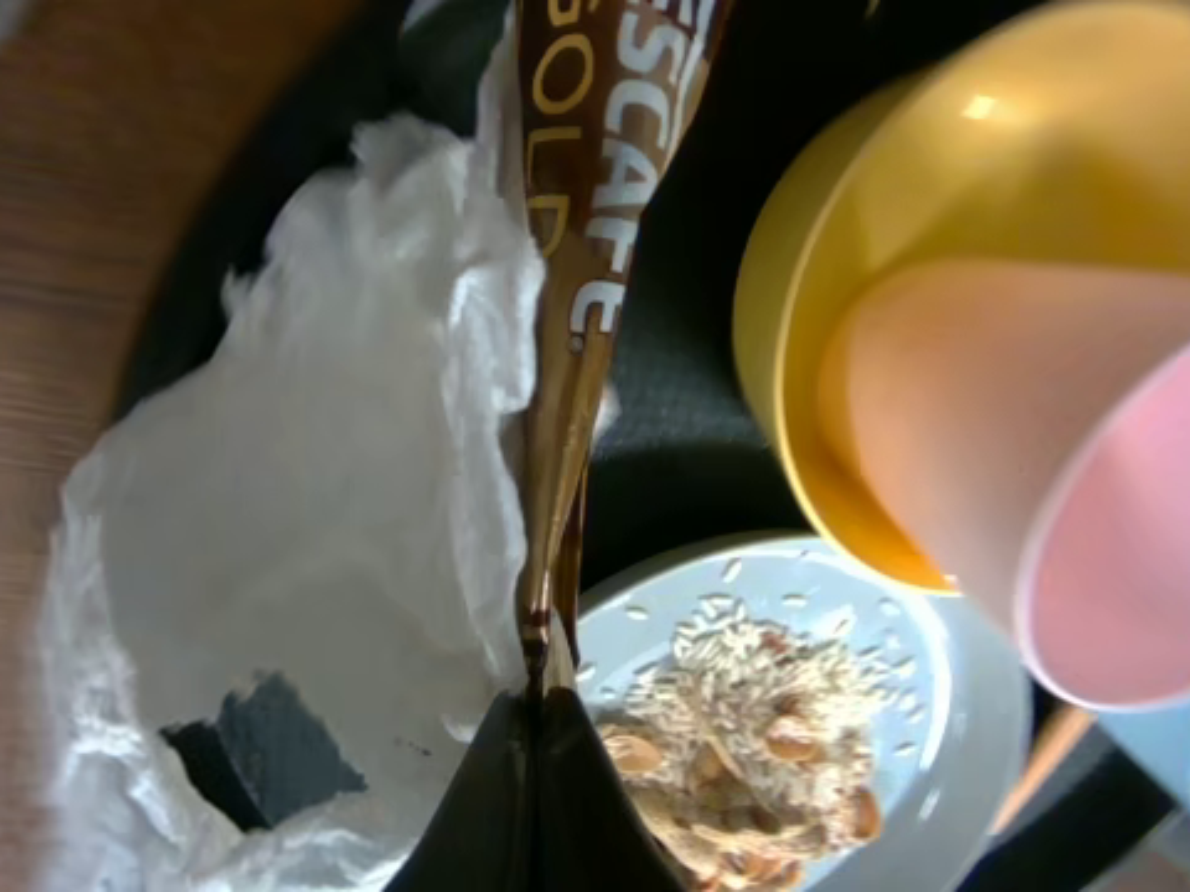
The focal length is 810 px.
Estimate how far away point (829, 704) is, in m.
0.24
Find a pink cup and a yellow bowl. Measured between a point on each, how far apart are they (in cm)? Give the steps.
Pink cup: at (1079, 410), depth ≈ 11.8 cm
Yellow bowl: at (1106, 139), depth ≈ 17.9 cm
Offset across the image ≈ 7.9 cm
Depth offset = 17.9 - 11.8 = 6.1 cm
Straight-line distance = √(offset across the image² + depth offset²) = √(7.9² + 6.1²) = 10.0 cm
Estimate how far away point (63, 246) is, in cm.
16.3
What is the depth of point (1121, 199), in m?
0.18
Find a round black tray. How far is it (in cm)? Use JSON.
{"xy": [687, 481], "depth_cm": 21.1}
